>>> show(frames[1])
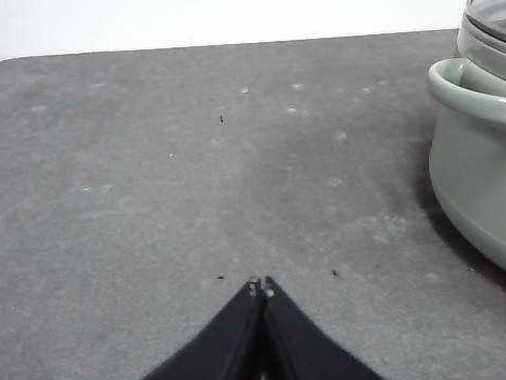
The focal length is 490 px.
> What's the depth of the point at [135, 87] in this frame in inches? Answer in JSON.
{"estimate_in": 24.0}
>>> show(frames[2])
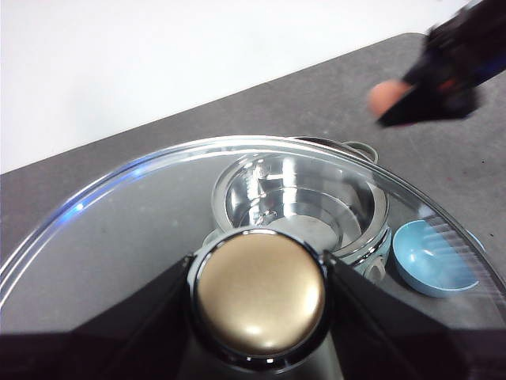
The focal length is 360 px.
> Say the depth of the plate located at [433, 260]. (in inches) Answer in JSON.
{"estimate_in": 20.6}
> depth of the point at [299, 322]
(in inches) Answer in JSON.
{"estimate_in": 3.7}
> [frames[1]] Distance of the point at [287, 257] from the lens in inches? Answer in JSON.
{"estimate_in": 12.5}
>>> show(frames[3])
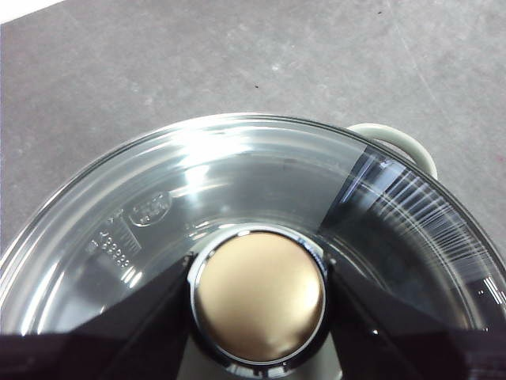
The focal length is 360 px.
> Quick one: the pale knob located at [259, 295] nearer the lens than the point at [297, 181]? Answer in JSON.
{"estimate": true}
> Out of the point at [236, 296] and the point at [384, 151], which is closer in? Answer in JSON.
{"estimate": "point at [236, 296]"}
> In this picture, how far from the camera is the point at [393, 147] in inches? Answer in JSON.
{"estimate_in": 9.4}
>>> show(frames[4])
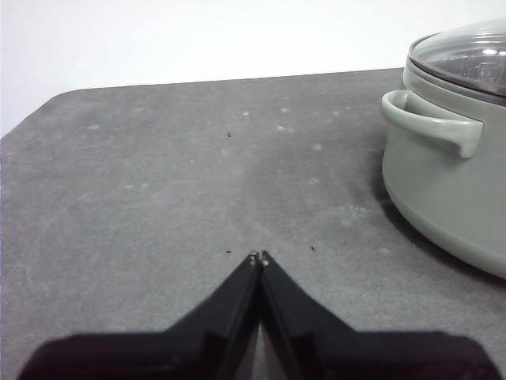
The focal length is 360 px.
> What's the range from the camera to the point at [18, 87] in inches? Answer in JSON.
{"estimate_in": 28.4}
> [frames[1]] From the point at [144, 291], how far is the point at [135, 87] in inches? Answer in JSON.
{"estimate_in": 14.7}
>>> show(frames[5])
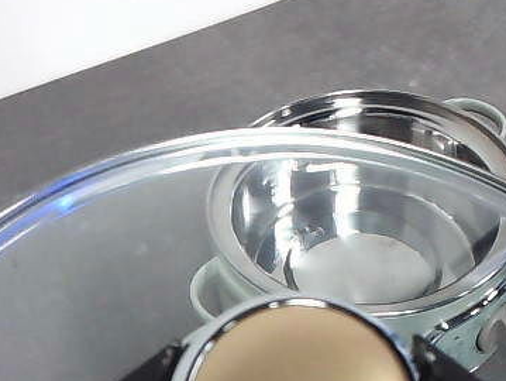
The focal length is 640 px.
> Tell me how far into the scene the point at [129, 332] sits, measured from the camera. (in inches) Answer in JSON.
{"estimate_in": 21.9}
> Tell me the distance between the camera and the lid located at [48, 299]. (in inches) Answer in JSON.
{"estimate_in": 23.5}
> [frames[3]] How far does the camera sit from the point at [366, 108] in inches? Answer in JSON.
{"estimate_in": 15.9}
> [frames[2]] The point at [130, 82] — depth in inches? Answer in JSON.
{"estimate_in": 31.5}
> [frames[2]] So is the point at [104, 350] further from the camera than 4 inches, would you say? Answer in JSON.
{"estimate": false}
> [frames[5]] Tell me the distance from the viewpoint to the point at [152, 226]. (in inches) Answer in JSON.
{"estimate_in": 25.5}
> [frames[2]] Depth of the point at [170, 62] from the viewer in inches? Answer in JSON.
{"estimate_in": 32.2}
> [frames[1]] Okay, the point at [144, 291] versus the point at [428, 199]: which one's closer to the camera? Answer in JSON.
{"estimate": "point at [144, 291]"}
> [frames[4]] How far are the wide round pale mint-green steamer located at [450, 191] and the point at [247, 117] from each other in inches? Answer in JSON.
{"estimate_in": 14.5}
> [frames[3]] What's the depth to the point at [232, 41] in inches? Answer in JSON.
{"estimate_in": 17.9}
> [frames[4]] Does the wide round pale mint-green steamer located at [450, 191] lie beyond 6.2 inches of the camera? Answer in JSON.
{"estimate": true}
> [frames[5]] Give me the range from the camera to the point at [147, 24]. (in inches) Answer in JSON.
{"estimate_in": 35.2}
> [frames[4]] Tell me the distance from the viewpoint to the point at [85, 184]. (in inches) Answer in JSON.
{"estimate_in": 16.1}
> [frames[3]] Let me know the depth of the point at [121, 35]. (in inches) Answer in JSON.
{"estimate_in": 17.9}
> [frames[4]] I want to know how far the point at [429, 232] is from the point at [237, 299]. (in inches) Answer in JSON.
{"estimate_in": 9.1}
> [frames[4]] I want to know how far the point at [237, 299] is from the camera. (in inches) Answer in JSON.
{"estimate_in": 3.7}
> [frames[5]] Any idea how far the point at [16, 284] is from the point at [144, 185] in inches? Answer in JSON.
{"estimate_in": 18.4}
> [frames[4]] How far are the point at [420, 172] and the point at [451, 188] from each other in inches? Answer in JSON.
{"estimate_in": 1.1}
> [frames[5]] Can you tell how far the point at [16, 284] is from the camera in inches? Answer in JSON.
{"estimate_in": 24.3}
